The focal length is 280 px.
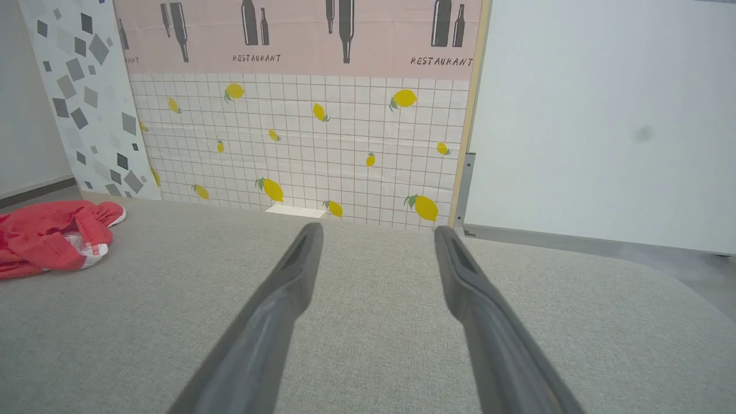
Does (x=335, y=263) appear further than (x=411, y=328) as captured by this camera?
Yes

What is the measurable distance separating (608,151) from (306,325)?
1.08 metres

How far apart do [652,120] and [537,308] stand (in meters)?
0.95

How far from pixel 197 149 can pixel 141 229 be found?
75.5cm

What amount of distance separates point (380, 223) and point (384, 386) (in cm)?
80.3

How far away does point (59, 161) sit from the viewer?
1580 mm

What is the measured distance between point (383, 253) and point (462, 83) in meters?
0.63

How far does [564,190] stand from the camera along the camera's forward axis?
0.98 metres

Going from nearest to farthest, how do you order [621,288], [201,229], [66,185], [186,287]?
[186,287], [621,288], [201,229], [66,185]

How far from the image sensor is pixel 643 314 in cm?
31.2

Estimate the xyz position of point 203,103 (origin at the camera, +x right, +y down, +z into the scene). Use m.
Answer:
(-0.596, -0.373, 1.017)

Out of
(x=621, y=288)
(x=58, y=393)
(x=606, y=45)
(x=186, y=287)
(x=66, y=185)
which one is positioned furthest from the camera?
(x=66, y=185)

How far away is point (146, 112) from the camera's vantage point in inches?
42.88

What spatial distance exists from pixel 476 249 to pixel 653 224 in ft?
3.21

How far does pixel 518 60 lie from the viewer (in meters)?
0.86

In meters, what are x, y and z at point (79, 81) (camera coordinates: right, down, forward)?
(-1.179, -0.512, 1.102)

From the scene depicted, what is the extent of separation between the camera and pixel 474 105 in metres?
0.84

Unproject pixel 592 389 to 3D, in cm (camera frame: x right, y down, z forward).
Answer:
(18.4, 15.1, 22.5)

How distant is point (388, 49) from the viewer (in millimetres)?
820

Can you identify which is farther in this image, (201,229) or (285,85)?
(285,85)

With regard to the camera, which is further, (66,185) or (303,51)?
(66,185)

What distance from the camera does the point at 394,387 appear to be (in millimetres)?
227

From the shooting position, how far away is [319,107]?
3.047 ft
